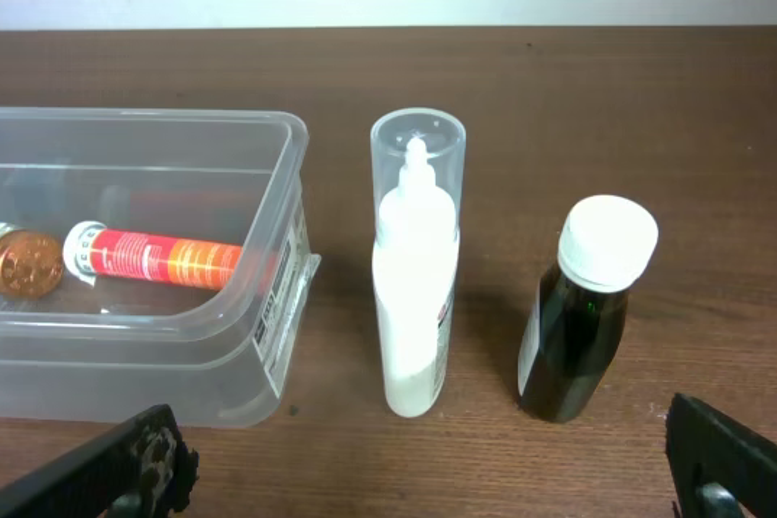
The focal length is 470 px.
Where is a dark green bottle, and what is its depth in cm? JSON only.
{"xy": [608, 238], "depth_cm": 15.4}
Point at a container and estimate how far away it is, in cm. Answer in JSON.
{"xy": [110, 347], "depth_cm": 16.5}
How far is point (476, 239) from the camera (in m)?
0.313
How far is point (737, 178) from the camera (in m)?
0.353
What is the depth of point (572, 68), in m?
0.481
